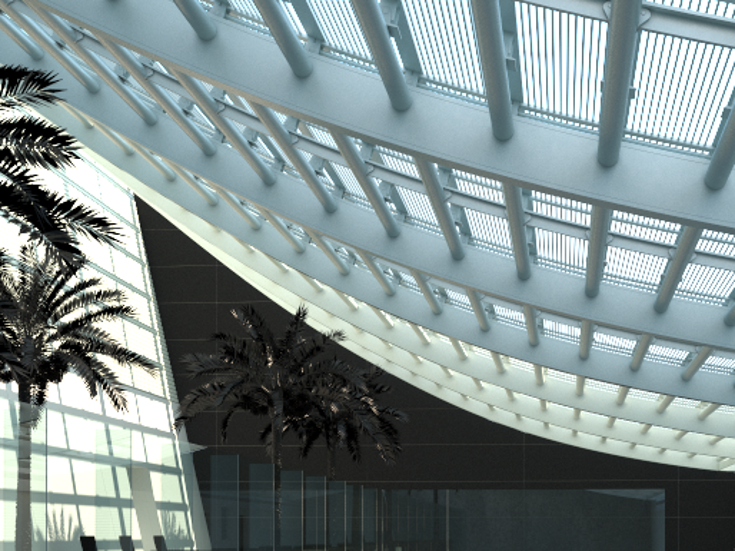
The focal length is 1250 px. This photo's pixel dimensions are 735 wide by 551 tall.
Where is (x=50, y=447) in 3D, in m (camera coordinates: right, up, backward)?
(-3.69, -2.00, -14.69)

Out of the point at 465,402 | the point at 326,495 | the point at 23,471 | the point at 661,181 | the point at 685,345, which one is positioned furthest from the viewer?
the point at 465,402

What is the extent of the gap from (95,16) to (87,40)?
3.58 metres

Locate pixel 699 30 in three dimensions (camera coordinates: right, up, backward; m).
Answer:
(2.15, 1.55, -8.41)

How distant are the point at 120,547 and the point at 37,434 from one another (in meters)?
2.97

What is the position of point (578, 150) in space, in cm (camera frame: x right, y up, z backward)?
(187, 108, -1138)

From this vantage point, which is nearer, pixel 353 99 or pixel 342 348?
pixel 353 99

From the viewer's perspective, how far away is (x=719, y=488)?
4013cm

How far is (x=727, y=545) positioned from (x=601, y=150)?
3191 centimetres

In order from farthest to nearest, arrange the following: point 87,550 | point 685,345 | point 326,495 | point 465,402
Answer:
point 465,402 → point 326,495 → point 685,345 → point 87,550

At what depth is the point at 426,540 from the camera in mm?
39993

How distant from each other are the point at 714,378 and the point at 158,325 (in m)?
25.0

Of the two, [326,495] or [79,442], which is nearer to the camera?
[79,442]

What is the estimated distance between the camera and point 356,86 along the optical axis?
38.7 ft

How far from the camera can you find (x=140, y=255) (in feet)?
144

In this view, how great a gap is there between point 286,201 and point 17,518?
250 inches

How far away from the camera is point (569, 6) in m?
8.57

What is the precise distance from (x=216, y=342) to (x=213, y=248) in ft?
23.1

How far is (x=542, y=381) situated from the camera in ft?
93.8

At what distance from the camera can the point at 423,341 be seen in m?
29.2

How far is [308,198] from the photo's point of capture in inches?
712

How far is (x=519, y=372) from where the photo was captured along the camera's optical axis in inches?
1153

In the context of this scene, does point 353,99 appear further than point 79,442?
No
